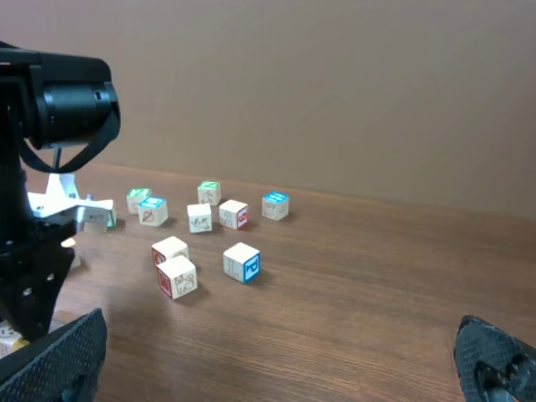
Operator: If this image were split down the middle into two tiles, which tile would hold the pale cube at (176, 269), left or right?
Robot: Left
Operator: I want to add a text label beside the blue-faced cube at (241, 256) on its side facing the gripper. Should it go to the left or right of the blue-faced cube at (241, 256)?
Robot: Right
